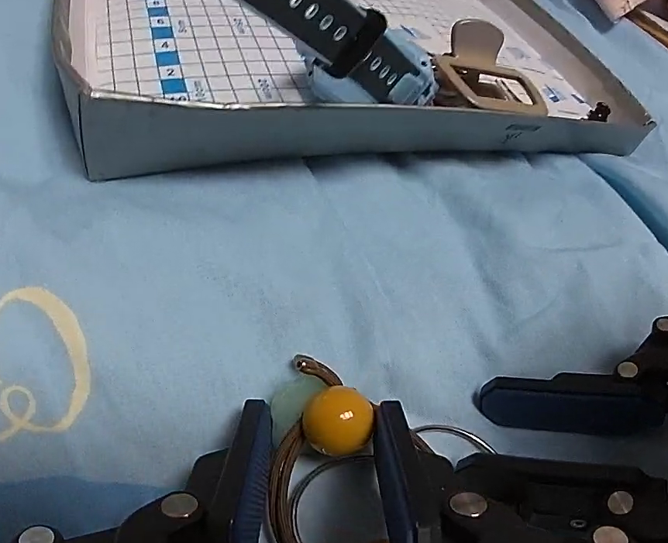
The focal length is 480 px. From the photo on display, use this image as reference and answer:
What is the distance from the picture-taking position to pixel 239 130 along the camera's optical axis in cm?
14.5

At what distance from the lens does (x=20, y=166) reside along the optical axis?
0.410 feet

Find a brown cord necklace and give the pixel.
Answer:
(287, 517)

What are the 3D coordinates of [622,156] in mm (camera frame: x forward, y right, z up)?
(268, 191, 78)

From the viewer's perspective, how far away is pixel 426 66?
0.554ft

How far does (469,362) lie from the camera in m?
0.132

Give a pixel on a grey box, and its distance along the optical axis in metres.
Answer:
(329, 138), 0.163 metres

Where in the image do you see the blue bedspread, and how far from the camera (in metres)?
(18,188), 0.121 metres

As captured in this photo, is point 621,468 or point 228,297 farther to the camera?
point 228,297

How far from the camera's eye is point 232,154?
0.152m

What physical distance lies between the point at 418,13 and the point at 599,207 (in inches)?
7.17

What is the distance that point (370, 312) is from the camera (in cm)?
13.5

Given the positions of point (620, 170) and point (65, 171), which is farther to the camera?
point (620, 170)

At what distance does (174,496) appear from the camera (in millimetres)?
75

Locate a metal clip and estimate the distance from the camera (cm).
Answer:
(484,81), 20.8 cm

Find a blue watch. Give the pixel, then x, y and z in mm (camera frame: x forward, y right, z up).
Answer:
(369, 64), at (138, 11, 64)

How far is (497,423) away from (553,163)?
0.165 metres

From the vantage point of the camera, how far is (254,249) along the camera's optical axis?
0.139m

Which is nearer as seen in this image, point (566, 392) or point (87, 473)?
point (87, 473)

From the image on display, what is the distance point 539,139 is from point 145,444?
0.216 metres

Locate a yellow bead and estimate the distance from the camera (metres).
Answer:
(337, 410), 0.103 metres

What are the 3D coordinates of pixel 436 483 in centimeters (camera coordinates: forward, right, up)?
(8.1, 1.9, -3.9)

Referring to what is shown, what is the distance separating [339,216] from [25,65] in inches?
5.41
